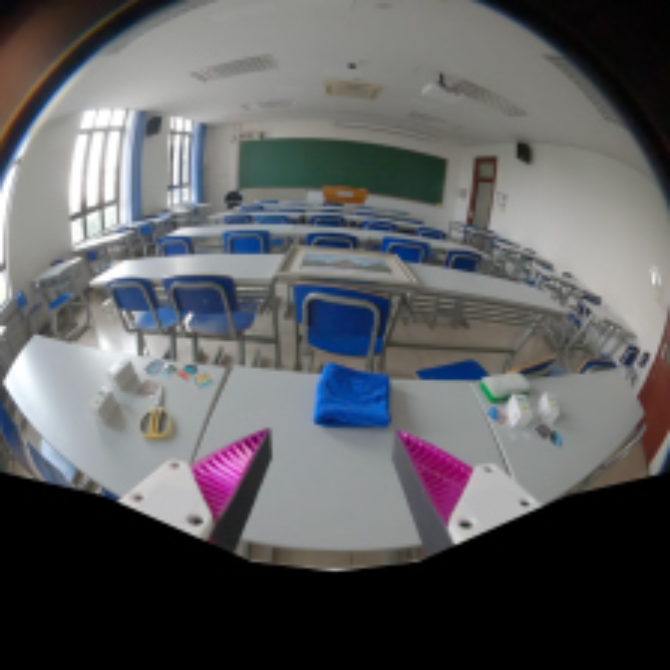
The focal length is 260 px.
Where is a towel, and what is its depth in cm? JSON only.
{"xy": [354, 396], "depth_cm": 52.5}
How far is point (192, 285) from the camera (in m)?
1.027
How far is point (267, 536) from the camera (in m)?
0.284
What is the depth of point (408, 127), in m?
4.848
